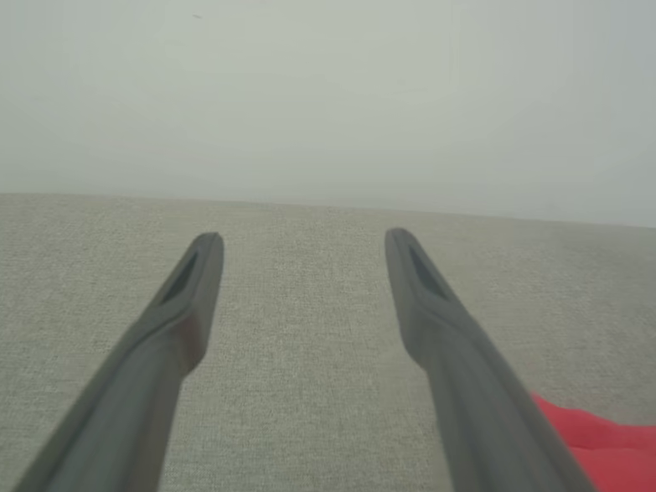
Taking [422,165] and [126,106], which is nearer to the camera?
[126,106]

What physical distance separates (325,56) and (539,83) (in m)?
0.310

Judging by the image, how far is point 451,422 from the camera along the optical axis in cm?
6.7

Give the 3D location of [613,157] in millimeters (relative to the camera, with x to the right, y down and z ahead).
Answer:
(466, -145, 655)

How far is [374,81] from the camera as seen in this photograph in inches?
21.20

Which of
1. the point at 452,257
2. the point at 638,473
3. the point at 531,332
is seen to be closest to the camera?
the point at 638,473

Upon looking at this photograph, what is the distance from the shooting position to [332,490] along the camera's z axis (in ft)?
0.686

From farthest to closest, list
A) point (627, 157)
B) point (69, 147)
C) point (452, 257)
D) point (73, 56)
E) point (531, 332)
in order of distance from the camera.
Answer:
point (627, 157) > point (69, 147) > point (73, 56) > point (452, 257) > point (531, 332)

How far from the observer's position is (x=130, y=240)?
0.356 meters

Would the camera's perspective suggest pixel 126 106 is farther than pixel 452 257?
Yes

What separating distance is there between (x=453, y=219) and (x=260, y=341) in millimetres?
275

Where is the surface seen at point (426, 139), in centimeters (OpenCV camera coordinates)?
(14.6, -15.8, 59.7)

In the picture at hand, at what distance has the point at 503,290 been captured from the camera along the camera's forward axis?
0.351 meters

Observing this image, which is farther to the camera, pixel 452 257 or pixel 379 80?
pixel 379 80

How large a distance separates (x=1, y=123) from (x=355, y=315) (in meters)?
0.544

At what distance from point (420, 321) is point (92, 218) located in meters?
0.392

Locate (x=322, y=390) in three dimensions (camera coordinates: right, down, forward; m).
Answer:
(-0.004, 0.086, 0.252)

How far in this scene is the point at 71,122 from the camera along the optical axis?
1.727ft

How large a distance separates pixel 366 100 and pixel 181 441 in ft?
1.537

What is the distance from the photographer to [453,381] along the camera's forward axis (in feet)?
0.224

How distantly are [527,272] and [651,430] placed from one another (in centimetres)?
16.4

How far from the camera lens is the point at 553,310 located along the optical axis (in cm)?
33.6

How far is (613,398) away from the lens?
10.66 inches
